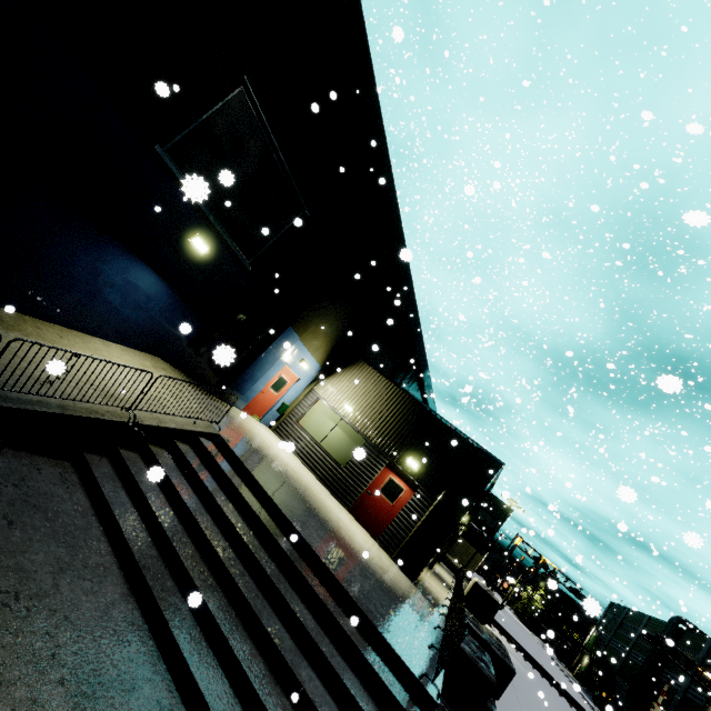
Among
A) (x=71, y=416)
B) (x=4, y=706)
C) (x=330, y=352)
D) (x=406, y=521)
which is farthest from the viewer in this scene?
(x=330, y=352)

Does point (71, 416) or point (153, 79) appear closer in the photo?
point (71, 416)

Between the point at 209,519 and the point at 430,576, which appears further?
the point at 430,576

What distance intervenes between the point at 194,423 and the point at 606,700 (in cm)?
7173

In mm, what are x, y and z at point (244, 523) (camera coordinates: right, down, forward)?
(-2126, 3236, 6836)

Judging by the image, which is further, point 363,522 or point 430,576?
point 430,576

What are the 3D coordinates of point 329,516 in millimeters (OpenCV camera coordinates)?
(-763, 4692, 10391)

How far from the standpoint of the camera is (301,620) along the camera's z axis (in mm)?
5492

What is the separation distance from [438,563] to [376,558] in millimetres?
17181

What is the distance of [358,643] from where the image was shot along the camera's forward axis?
565 centimetres

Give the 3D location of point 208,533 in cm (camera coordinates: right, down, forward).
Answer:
(-250, 303, 604)

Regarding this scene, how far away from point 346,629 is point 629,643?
2974 inches

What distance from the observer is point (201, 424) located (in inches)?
328

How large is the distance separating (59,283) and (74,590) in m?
6.31

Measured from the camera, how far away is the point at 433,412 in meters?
14.0

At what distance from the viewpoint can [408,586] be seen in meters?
10.8

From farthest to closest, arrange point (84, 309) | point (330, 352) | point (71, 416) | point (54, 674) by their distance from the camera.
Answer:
point (330, 352) > point (84, 309) > point (71, 416) > point (54, 674)

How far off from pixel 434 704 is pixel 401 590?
173 inches

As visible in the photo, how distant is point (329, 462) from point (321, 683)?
9.42 m

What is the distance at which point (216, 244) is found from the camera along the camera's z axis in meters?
9.72

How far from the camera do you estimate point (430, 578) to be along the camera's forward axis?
15844 mm

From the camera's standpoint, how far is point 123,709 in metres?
3.57

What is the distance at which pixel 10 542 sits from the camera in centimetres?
410
